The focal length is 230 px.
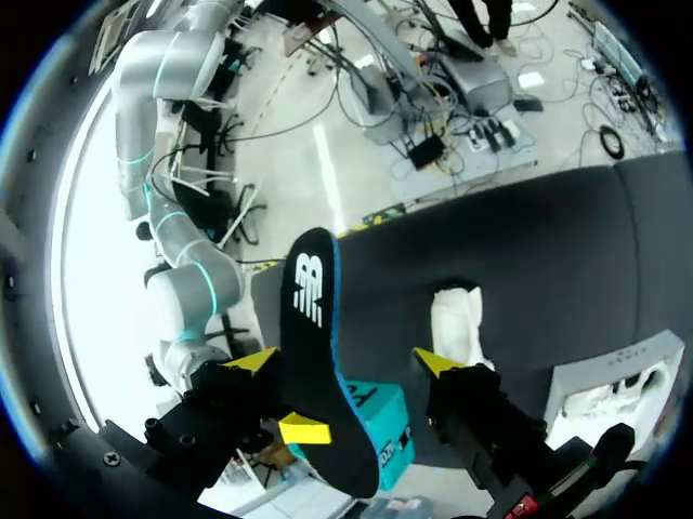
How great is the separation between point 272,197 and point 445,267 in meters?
1.929

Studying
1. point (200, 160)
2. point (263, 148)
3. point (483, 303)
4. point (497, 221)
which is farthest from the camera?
point (200, 160)

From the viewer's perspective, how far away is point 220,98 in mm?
2820

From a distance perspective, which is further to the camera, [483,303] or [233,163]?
[233,163]

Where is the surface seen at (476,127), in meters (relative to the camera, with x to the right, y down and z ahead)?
(0.605, -0.656, 0.805)

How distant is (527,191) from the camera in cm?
30.3

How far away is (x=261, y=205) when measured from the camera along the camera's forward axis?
2070 millimetres

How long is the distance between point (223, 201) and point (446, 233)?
2012 mm

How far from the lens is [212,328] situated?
2607mm

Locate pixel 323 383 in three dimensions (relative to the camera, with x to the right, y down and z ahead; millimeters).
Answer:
(-18, 85, 150)

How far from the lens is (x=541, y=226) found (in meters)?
0.295

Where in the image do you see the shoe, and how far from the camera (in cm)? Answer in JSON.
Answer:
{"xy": [460, 325], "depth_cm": 33.5}

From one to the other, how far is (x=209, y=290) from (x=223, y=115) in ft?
12.402

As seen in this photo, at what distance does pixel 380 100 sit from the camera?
2.879ft

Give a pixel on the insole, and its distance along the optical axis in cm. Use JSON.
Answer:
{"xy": [311, 325], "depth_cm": 16.2}

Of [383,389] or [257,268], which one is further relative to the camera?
[257,268]

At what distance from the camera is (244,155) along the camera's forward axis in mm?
2331

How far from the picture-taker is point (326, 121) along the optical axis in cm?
153.8

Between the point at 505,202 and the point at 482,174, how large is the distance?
721mm
